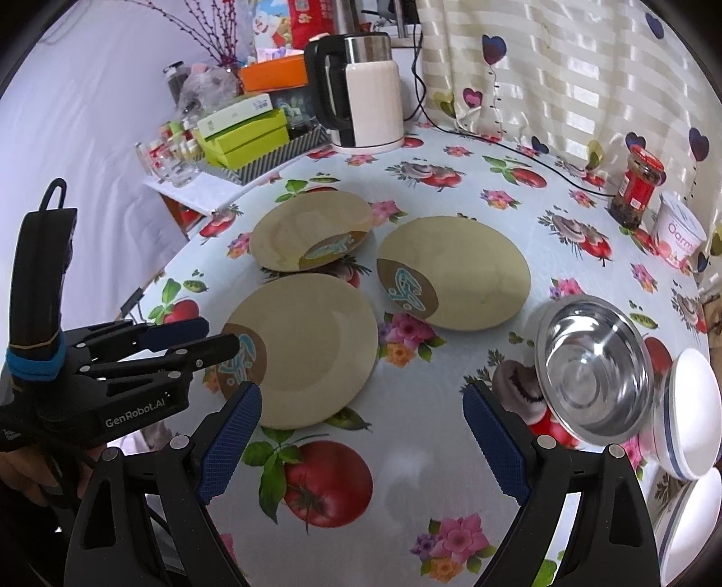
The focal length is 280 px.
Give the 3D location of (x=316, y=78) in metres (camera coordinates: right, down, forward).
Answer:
(-0.065, -0.337, 0.304)

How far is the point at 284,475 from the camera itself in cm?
17.5

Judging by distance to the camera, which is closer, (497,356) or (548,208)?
(497,356)

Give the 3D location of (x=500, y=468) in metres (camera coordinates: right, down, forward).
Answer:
(0.047, 0.053, 0.072)

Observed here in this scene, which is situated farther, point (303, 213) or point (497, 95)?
point (497, 95)

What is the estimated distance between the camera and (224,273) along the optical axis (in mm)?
313

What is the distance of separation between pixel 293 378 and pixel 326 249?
139mm

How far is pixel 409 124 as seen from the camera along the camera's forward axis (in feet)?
1.79

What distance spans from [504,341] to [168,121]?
47.08 inches

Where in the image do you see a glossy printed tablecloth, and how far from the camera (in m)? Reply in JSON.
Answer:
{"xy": [406, 452], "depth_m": 0.176}

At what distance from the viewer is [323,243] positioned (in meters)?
0.30

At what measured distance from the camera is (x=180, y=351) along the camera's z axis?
5.26 inches

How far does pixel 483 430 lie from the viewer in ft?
0.29

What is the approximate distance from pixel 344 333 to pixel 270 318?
77mm

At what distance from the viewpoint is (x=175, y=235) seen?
3.154 ft

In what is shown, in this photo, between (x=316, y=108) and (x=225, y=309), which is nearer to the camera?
(x=225, y=309)

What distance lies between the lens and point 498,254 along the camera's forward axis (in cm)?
25.5

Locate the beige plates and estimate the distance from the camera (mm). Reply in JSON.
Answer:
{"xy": [312, 350], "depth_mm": 231}

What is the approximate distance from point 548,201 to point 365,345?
0.35 meters
